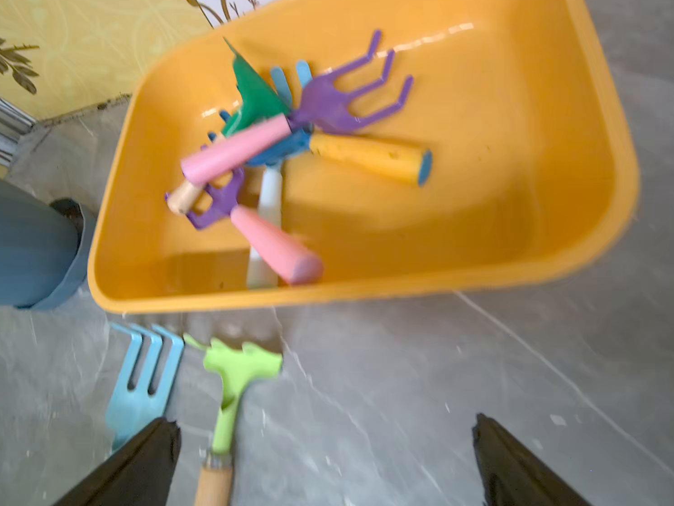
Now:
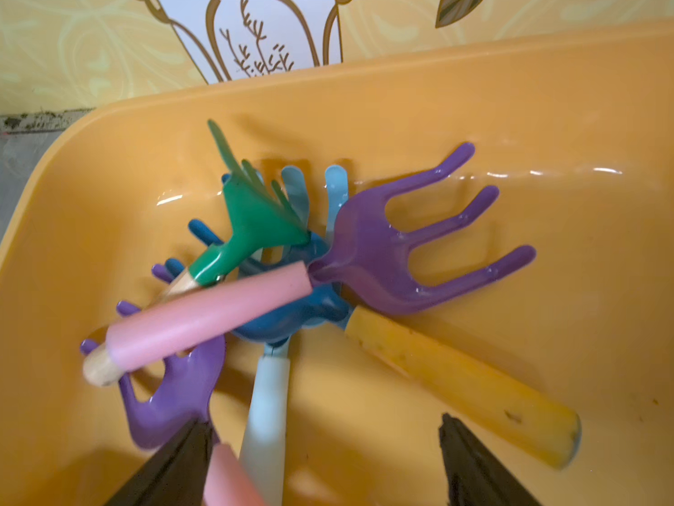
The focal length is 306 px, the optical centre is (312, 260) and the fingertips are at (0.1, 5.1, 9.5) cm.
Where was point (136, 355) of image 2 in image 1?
[200, 173]
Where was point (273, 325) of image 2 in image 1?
[270, 154]
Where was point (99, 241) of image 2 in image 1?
[169, 137]
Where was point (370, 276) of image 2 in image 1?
[323, 116]
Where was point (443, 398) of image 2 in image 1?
[361, 163]
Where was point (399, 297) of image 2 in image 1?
[343, 127]
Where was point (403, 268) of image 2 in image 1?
[346, 111]
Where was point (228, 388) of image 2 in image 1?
[247, 203]
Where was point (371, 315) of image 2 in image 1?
[325, 135]
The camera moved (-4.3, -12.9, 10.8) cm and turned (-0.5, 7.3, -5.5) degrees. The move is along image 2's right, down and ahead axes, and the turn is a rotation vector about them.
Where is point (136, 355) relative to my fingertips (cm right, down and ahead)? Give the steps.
Match in image 1: (200, 173)
Lens distortion: small
With the camera's turn undone = (200, 173) rotated by (0.5, -7.3, 5.5) degrees = (163, 152)
Shift in y = 152 - 355 = -203 px
Pixels from centre = 152 - 260 = -108 px
Depth = (focal length · move down - pixels from centre · move ahead) / shift = (306 · (-12.9) - (-108) · 10.8) / (-203) = (-3947.4 - (-1166.4)) / (-203) = -2781 / (-203) = 13.7 cm
Right of the camera ≈ -7.9 cm
Down from the camera ≈ 4.0 cm
Offset = (right, down, depth) - fingertips = (-7.9, 4.0, 13.7) - (0.1, 5.1, 9.5) = (-8.0, -1.1, 4.2) cm
Between the fingers? no
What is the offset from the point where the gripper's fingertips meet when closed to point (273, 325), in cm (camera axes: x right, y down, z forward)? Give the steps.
Match in image 1: (270, 154)
Lens distortion: small, but non-square pixels can throw off triangulation
Depth by eye ≈ 16.1 cm
Right of the camera ≈ -2.1 cm
Down from the camera ≈ 3.2 cm
Offset = (right, down, depth) - fingertips = (-2.1, 3.2, 16.1) - (0.1, 5.1, 9.5) = (-2.2, -1.9, 6.6) cm
Between the fingers? no
